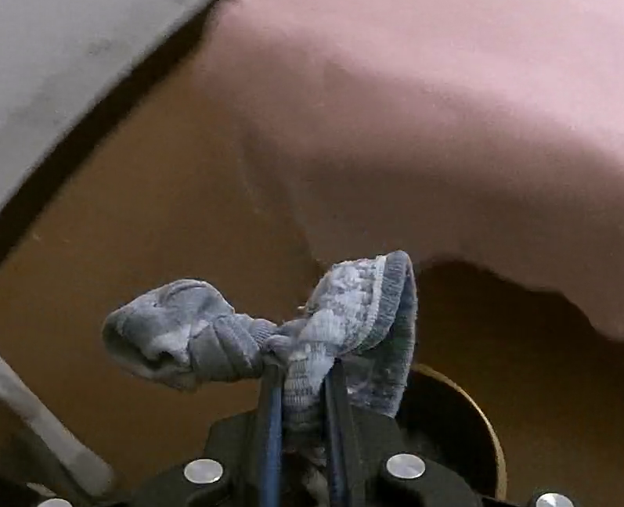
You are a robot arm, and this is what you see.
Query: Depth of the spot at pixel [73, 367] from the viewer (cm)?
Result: About 78.7 centimeters
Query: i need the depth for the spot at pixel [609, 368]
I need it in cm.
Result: About 64.8 centimeters
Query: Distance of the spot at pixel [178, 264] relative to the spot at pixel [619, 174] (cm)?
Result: About 73.8 centimeters
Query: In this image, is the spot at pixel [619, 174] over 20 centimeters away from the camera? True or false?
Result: True
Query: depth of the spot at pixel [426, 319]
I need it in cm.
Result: About 73.6 centimeters
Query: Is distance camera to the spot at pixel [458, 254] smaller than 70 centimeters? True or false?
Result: True
